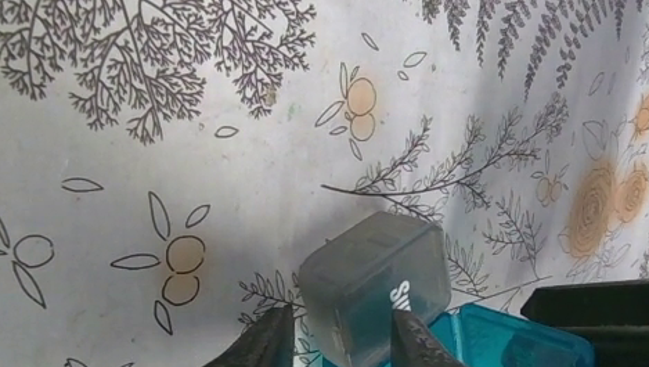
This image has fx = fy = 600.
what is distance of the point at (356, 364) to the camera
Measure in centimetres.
14.7 centimetres
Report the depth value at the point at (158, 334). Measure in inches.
5.2 inches
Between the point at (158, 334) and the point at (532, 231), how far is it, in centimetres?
15.4 centimetres
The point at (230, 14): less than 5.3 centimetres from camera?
No
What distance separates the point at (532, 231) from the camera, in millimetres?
229 millimetres
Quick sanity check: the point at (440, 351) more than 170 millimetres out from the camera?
No
